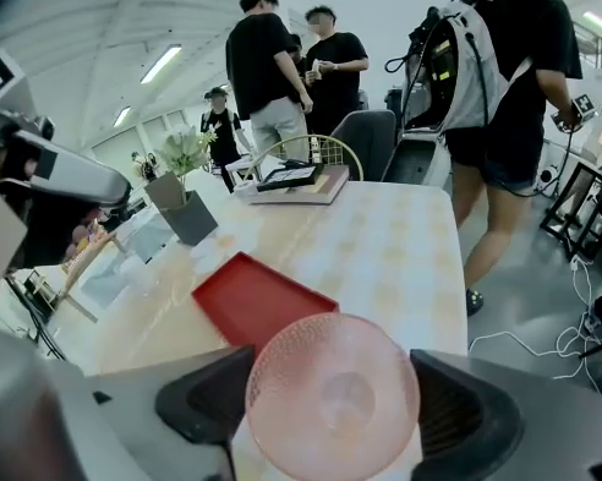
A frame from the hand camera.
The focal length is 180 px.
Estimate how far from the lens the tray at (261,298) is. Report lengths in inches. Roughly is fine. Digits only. 9
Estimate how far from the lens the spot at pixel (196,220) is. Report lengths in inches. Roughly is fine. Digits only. 16
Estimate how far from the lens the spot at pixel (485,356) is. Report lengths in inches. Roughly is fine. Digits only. 18
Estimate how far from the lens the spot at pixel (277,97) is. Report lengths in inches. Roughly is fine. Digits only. 39
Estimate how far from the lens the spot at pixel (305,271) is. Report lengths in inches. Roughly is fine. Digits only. 10
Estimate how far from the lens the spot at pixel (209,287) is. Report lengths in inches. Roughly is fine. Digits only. 11
